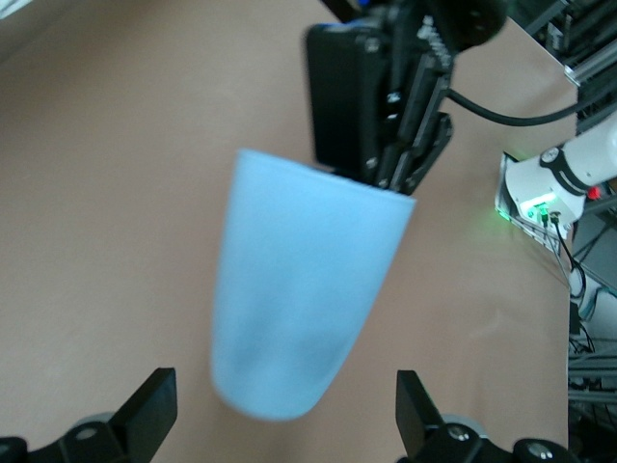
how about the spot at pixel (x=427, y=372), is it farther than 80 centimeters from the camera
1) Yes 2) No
2

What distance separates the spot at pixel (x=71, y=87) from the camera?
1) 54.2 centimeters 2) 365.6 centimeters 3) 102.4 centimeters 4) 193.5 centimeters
1

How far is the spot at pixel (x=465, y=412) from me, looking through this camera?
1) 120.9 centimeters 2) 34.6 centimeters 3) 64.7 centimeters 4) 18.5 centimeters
3

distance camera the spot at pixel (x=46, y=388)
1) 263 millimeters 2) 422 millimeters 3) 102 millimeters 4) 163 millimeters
2

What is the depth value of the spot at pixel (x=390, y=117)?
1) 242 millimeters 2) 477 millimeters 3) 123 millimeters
1

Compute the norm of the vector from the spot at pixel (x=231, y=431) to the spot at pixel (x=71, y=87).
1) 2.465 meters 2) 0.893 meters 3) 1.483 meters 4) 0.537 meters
4

